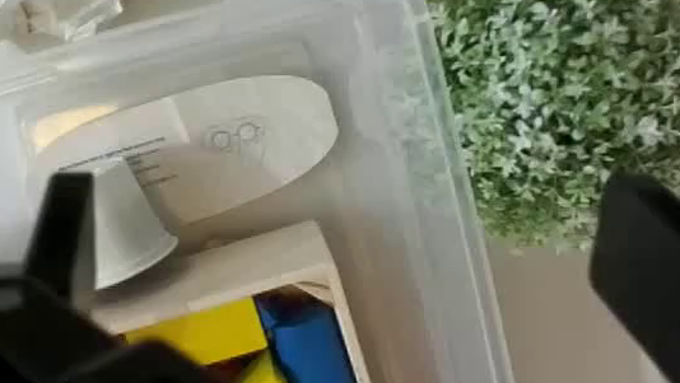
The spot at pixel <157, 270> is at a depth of 17.0 inches.
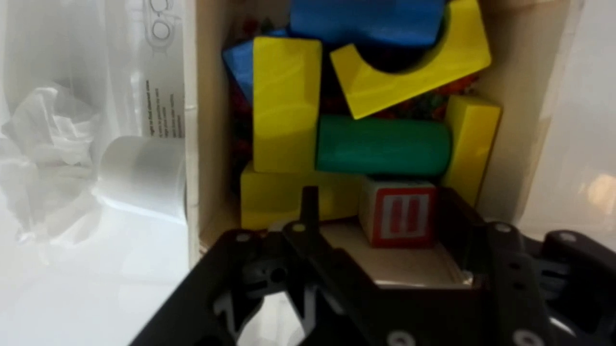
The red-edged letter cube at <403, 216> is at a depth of 6.2 inches.
